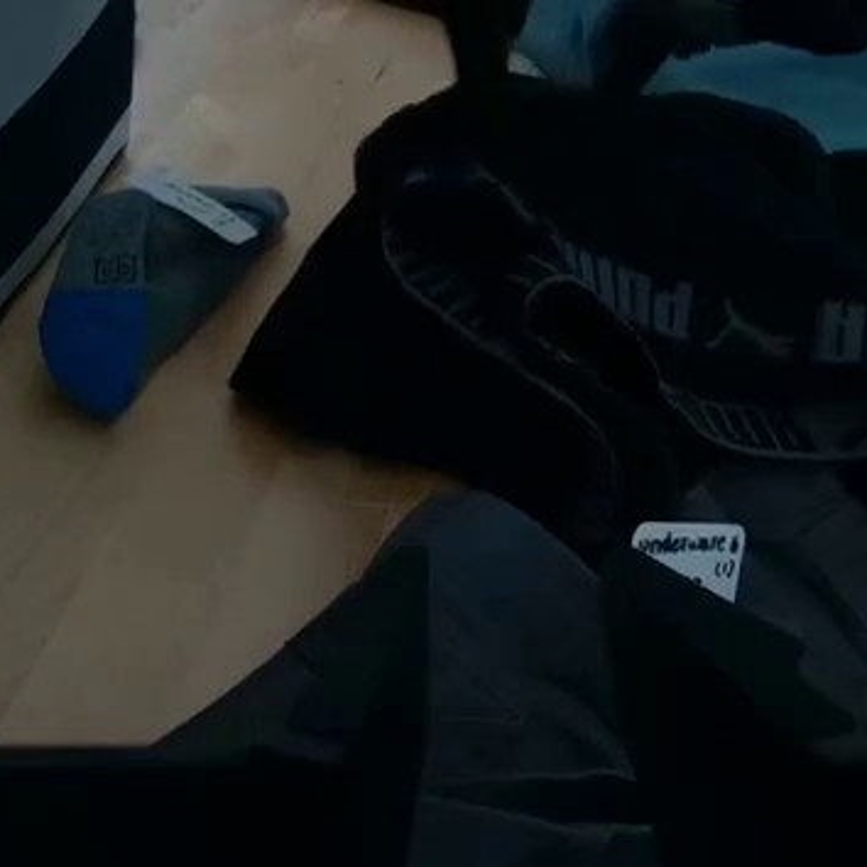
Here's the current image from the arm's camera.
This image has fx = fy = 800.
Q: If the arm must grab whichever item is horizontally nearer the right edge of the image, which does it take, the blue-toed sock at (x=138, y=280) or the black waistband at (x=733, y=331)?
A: the black waistband
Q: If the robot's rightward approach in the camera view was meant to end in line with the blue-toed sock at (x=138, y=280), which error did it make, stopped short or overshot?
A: overshot
